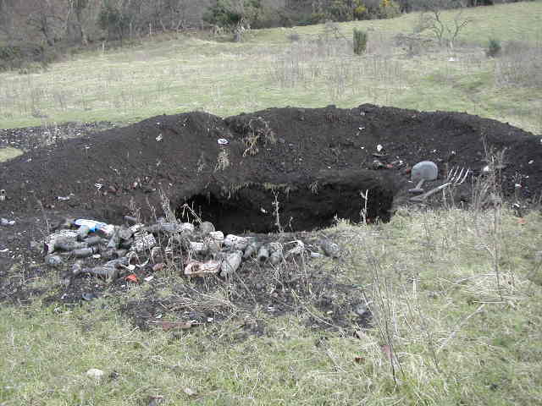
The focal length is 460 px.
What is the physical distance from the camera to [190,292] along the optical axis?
3.71 m

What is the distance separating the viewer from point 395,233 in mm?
4605

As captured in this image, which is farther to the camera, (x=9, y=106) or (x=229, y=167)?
(x=9, y=106)

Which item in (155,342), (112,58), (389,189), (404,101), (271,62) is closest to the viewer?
(155,342)

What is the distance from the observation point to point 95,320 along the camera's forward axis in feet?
11.3

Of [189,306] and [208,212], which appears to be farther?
[208,212]

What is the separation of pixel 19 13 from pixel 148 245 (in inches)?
1394

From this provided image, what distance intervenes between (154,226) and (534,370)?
11.0ft

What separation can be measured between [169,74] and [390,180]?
1130 cm

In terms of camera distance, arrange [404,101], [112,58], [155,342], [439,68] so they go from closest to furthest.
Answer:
[155,342] → [404,101] → [439,68] → [112,58]

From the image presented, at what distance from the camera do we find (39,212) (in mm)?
5590

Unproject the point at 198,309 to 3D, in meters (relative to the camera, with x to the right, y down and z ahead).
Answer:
(-0.54, 0.80, 3.47)

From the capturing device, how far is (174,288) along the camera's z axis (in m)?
3.73

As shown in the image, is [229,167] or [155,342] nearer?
[155,342]

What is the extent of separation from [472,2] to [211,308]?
33296 millimetres

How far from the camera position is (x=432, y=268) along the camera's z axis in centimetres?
386

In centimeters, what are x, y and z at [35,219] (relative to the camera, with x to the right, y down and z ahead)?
(-265, 19, 520)

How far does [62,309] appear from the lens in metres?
3.58

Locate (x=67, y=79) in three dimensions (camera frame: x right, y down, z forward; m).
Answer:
(-7.07, -4.28, 16.02)

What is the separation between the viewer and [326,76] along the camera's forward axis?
12.9 m

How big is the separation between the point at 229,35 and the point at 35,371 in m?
28.5

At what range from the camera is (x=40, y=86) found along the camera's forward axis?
14.8 m

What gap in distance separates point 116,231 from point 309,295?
7.11ft
